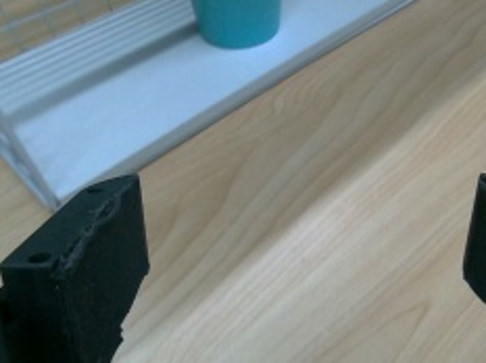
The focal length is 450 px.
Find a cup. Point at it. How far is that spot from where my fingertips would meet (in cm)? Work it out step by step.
Where the fingertips would meet: at (295, 197), depth ≈ 10.8 cm
Cup: at (234, 3), depth ≈ 29.5 cm
Ahead = object depth − fingertip depth = 29.5 − 10.8 = 18.7 cm
Right of the fingertips ≈ -3.1 cm
Down from the fingertips ≈ -13.5 cm
Straight-line distance = √(ahead² + right² + down²) = √(18.7² + (-3.1)² + (-13.5)²) = 23.3 cm
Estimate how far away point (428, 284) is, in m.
0.212
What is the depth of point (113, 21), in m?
0.358
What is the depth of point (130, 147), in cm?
26.7
